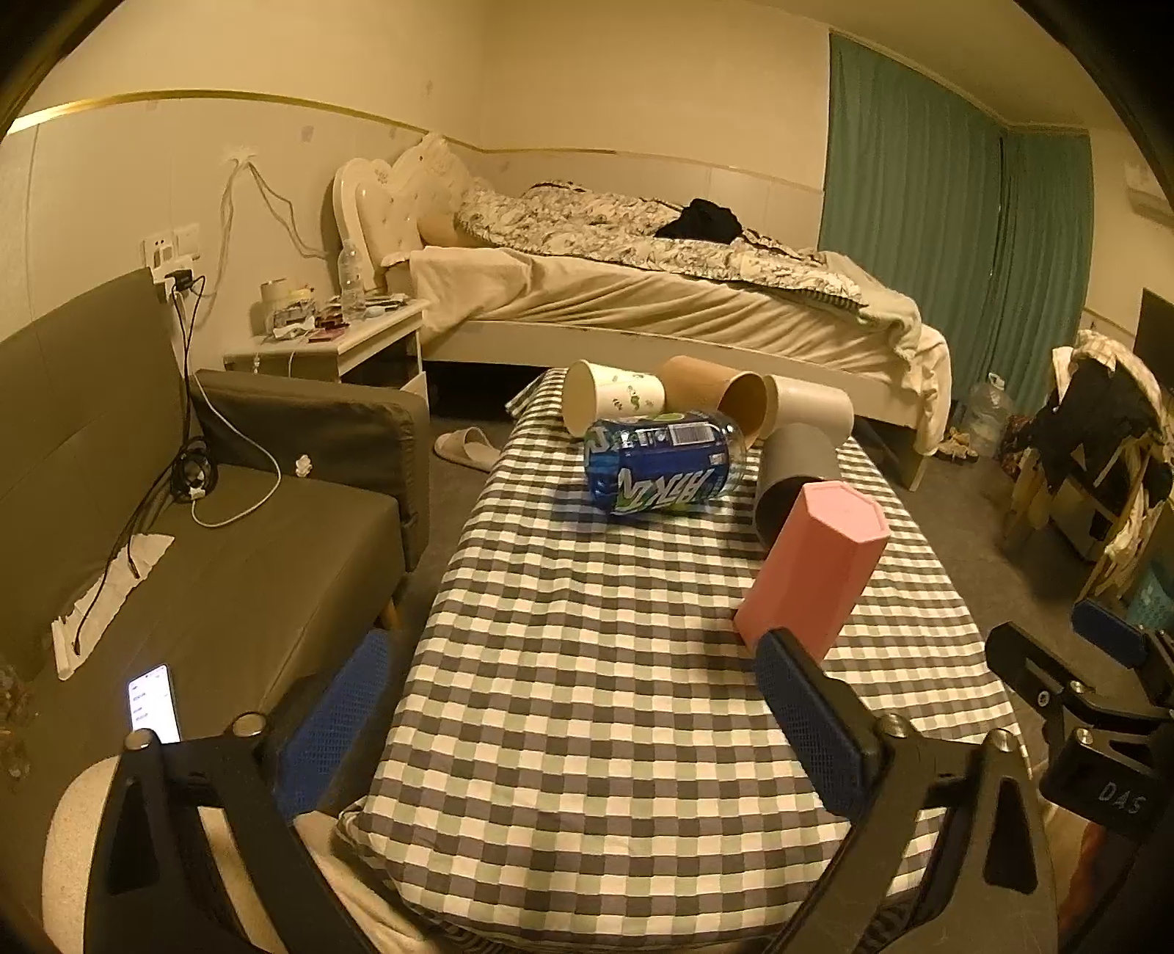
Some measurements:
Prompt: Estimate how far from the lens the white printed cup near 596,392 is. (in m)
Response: about 0.376m

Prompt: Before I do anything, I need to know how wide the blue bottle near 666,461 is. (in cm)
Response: about 6.9cm

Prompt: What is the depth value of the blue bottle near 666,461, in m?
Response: about 0.297m

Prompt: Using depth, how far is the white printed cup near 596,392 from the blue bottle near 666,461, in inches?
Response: about 4.4in

